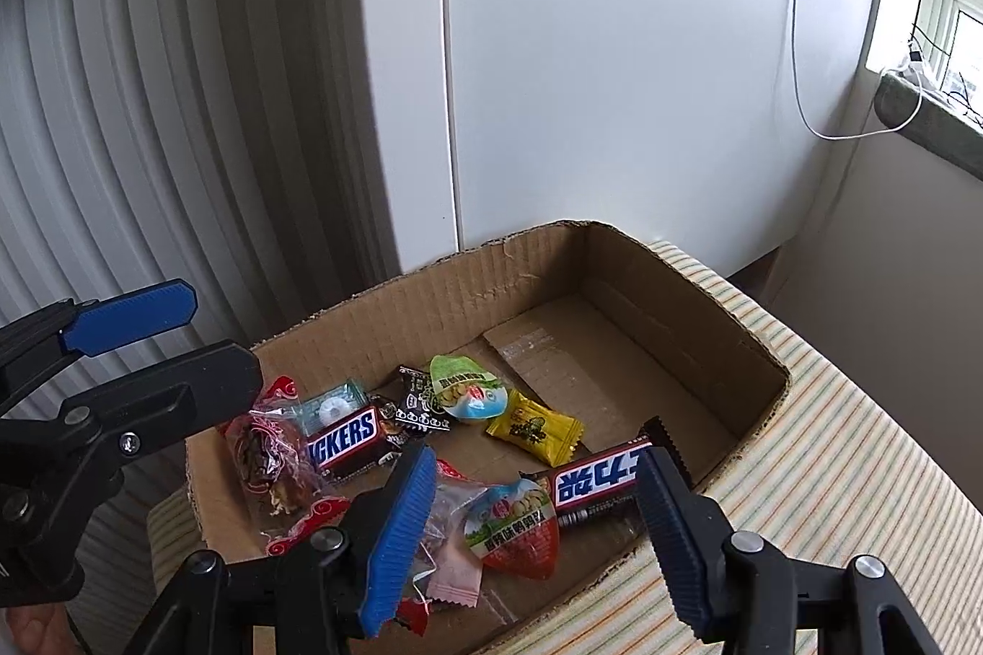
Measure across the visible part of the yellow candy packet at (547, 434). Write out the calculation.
Real span ≈ 4.2 cm
Opposite edges: (503, 412), (574, 448)
Span in the image = √((574 - 503)² + (448 - 412)²) = 80 px
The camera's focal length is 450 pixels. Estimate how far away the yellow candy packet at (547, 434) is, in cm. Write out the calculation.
Distance from the camera = focal length · real span / span in the image = 450 · 4.2 / 80 = 23.6 cm
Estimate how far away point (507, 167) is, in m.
0.237
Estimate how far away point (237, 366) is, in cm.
9.0
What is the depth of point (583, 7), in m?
0.189
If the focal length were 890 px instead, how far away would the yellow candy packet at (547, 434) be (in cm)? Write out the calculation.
Distance from the camera = focal length · real span / span in the image = 890 · 4.2 / 80 = 46.7 cm
